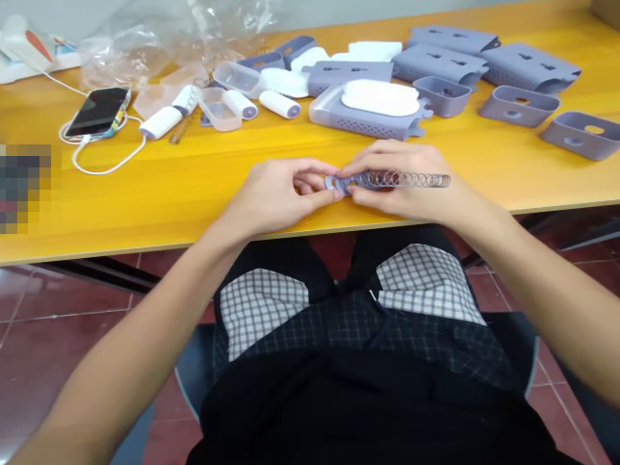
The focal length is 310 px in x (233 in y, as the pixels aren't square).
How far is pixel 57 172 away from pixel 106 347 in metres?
0.351

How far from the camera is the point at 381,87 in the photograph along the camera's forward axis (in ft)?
1.159

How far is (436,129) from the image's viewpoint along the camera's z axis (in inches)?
15.46

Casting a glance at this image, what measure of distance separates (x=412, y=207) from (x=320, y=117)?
21.8cm

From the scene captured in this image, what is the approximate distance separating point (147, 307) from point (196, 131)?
0.319 m

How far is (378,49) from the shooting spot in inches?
18.41

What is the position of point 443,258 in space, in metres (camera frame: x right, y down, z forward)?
(0.206, 0.053, 0.482)

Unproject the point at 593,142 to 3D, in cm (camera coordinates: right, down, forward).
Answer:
(31.1, -13.1, 33.7)

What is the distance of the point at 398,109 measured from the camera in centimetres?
35.7

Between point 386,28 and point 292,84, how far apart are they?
0.680 ft

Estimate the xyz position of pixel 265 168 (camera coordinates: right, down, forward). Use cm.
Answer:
(-4.2, -7.9, 27.9)

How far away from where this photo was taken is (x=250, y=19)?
0.501m

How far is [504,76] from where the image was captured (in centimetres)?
41.2

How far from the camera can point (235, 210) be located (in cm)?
27.3

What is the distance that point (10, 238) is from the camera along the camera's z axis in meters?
0.373

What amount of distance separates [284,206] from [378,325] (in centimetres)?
24.4

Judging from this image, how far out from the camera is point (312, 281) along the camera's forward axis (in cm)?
57.7
